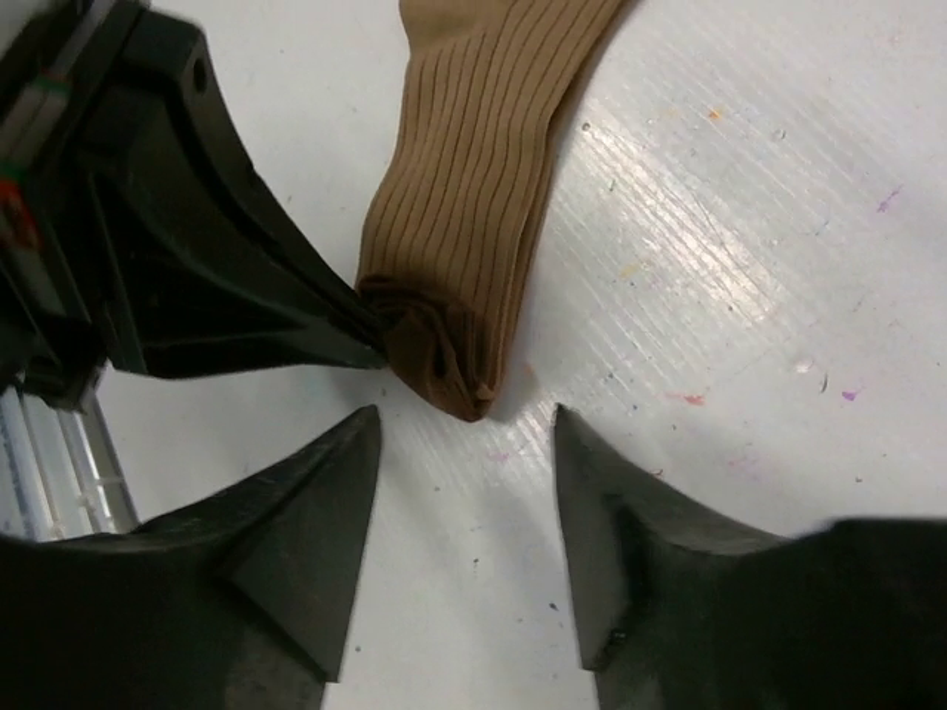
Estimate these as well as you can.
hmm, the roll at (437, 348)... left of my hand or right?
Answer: Left
